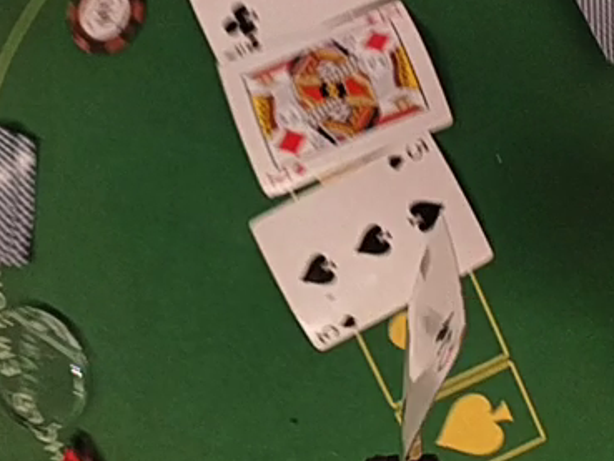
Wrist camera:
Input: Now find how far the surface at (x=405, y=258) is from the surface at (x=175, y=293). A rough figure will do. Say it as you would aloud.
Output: Ten centimetres
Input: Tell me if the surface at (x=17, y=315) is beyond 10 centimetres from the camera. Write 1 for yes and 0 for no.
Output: 1
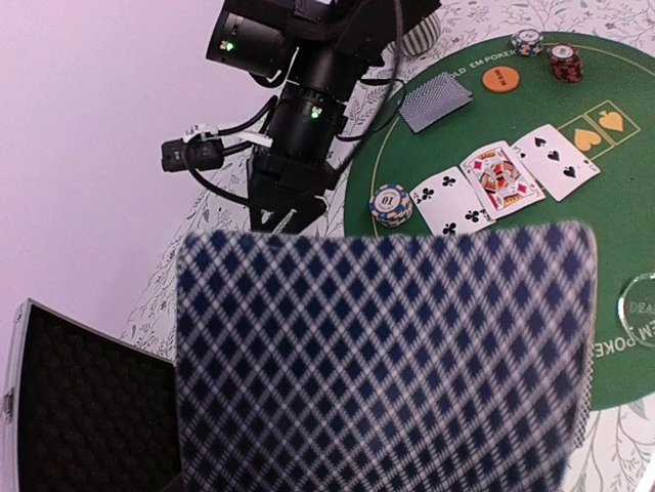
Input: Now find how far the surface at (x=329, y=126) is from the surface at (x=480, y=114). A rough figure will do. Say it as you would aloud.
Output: Twenty-one centimetres
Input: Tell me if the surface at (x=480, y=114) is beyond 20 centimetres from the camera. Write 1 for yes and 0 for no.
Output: 1
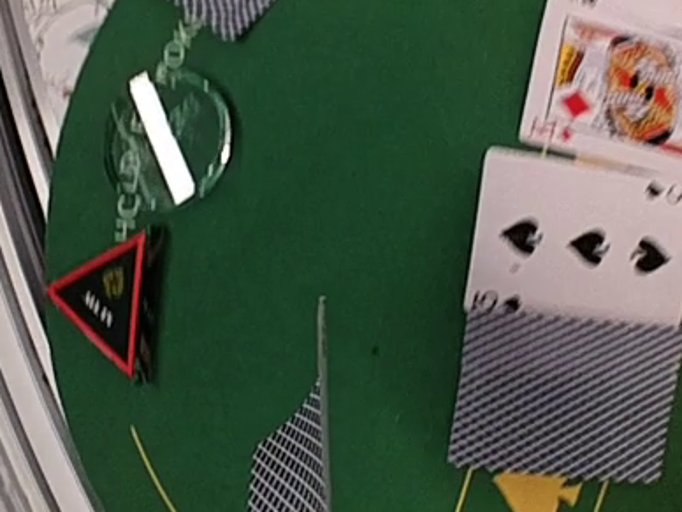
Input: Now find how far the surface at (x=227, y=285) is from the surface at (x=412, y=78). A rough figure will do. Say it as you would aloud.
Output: Eleven centimetres
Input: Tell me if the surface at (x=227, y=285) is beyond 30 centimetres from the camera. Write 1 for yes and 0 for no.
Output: 0
